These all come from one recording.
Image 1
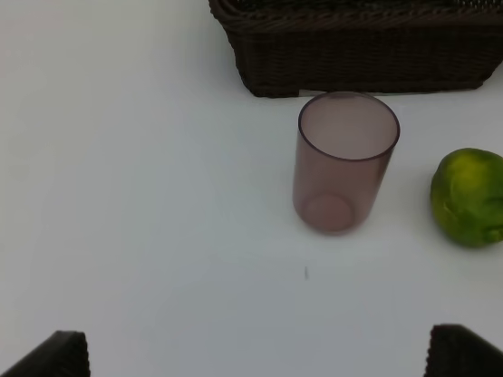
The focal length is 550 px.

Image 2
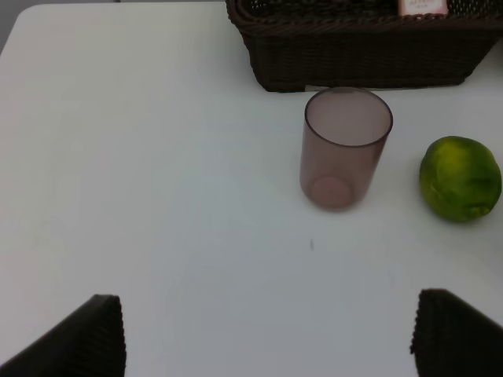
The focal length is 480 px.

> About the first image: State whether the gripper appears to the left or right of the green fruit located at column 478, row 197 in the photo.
left
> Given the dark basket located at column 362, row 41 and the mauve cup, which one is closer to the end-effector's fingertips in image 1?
the mauve cup
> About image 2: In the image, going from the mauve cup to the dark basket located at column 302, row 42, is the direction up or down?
up
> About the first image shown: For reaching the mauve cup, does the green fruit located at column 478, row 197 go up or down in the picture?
up
